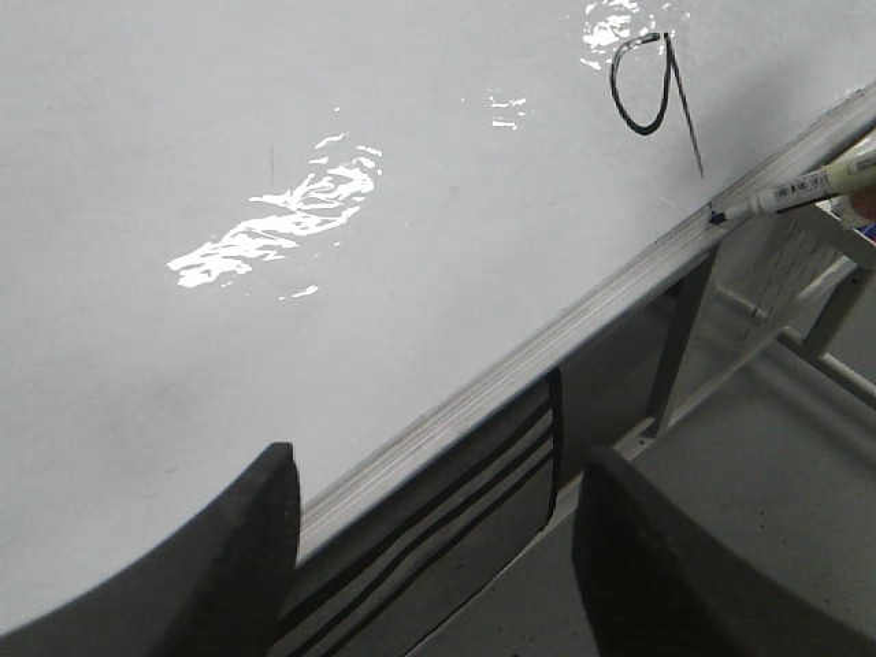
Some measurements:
lateral correction for the marker at [843, 177] - right by 19 centimeters
the marker at [843, 177] depth along approach from the gripper tips - 21 centimeters
